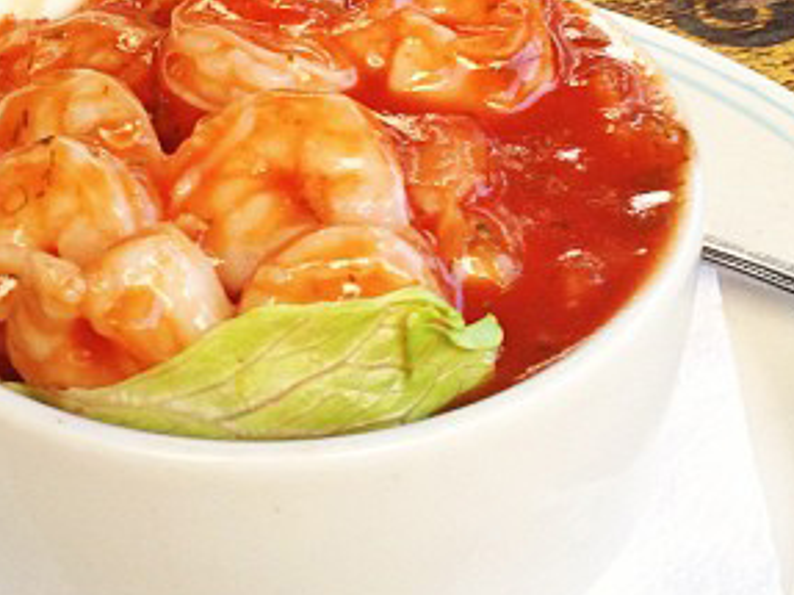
(1) How far off is the lettuce leaf garnish at (302,372) from the bowl of shrimp ceviche at (266,311)?
Solution: Approx. 10 mm
(2) What is the distance between the cooked shrimp at (283,175) and the white ceramic bowl at (242,518), measured point to point?
Solution: Approx. 55 mm
